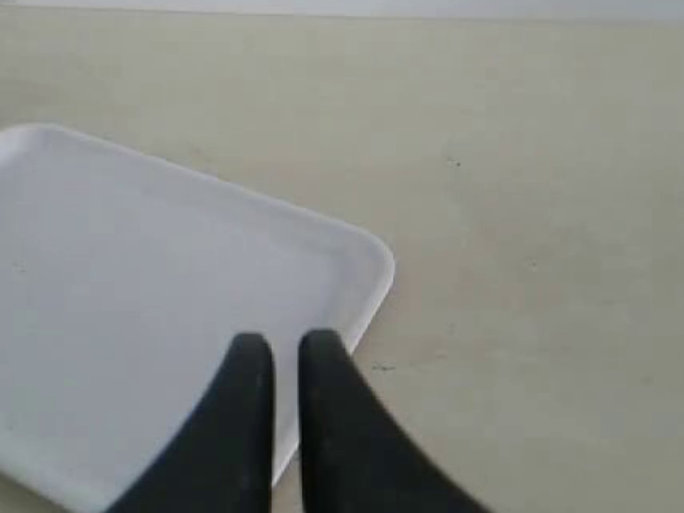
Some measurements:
**Give the depth of the surface at [446, 381] relative to the camera. Measure in centimeters. Round it. Spell it out.**
thirty-five centimetres

**Please report the distance between the lens and the tray seen at [72, 288]. Measure in centimeters. Round it. Spell it out.**
thirty-seven centimetres

**Judging by depth only, is the surface at [224, 218] nearer to the viewer than the surface at [104, 80]? Answer yes or no.**
yes

**Need the farther of the surface at [170, 345] and the surface at [5, 186] from the camera.**
the surface at [5, 186]

**Camera distance of the surface at [154, 424]? Measure in centimeters. Round it. Spell it out.**
thirty-two centimetres

**Check: the surface at [208, 397] nearer than 6 centimetres to camera? Answer yes or no.**
no

